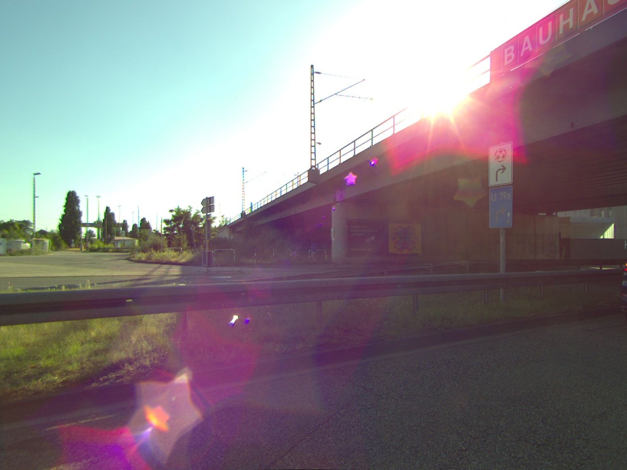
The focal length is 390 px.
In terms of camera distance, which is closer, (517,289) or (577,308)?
(577,308)

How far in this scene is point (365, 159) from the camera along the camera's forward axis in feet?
80.8

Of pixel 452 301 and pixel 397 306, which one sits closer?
pixel 397 306

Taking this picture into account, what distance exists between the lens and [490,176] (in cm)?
900

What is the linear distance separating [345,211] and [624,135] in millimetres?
19199

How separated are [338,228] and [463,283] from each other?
23.7m

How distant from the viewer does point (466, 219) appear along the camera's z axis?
36.7 m

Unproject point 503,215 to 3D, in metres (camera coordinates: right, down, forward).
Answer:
(19.02, -1.89, 39.09)

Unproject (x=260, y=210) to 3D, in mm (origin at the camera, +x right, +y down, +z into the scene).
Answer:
(-8555, -3830, 61875)

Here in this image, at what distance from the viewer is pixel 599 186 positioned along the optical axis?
26.0 meters

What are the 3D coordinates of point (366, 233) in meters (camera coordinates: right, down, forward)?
(4.37, -0.13, 31.80)

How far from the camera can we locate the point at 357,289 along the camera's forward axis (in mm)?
5827

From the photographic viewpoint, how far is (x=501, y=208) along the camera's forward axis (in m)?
40.0

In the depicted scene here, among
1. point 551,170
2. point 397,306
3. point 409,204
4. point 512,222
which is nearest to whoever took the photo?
point 397,306

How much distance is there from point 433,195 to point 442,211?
499 centimetres

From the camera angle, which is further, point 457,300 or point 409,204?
point 409,204

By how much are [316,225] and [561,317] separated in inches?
2751

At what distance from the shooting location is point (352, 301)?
797 centimetres

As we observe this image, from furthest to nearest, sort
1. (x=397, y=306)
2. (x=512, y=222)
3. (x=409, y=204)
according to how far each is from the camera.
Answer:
(x=512, y=222) → (x=409, y=204) → (x=397, y=306)

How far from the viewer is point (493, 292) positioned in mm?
9930

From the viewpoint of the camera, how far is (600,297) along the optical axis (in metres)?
9.12

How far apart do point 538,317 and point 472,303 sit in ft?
4.46

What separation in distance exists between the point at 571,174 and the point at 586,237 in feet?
102
